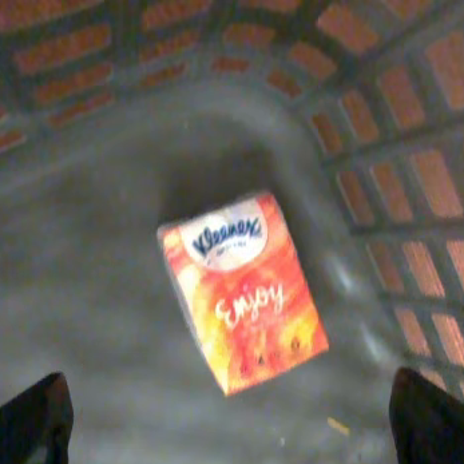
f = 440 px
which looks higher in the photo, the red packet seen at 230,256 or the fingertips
the red packet seen at 230,256
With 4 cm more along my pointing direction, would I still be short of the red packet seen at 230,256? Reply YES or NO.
YES
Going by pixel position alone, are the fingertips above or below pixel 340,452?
above
